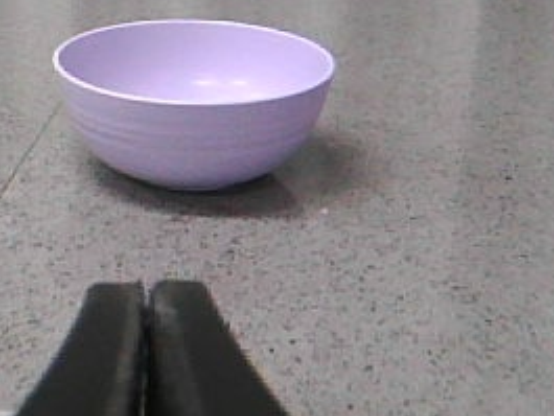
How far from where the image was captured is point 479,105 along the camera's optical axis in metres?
0.62

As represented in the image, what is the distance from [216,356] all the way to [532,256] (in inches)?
14.49

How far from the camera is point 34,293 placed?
15.47 inches

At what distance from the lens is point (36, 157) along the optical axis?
511 mm

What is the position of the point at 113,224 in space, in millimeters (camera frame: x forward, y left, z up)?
(449, 71, -8)

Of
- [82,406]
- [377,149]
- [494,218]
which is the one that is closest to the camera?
[82,406]

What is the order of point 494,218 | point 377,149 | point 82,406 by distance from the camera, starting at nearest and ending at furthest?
point 82,406, point 494,218, point 377,149

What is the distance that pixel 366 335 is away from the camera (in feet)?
1.26

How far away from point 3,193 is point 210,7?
378mm

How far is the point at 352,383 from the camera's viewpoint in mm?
357

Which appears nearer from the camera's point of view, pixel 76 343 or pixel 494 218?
pixel 76 343

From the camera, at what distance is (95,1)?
2.646 ft

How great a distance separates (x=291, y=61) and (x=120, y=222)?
0.13 meters

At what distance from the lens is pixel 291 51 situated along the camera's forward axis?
52.4 cm

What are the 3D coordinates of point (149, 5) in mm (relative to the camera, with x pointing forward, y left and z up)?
(801, 99, 159)

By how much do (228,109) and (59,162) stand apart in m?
0.12

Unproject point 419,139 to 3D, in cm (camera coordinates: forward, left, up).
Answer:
(56.6, -7.5, 3.7)

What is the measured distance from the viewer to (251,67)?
1.770ft

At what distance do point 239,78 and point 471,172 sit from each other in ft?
0.41

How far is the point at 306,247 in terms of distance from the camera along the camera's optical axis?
442 millimetres

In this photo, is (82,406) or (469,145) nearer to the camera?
(82,406)

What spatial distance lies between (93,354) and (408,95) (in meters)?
0.55
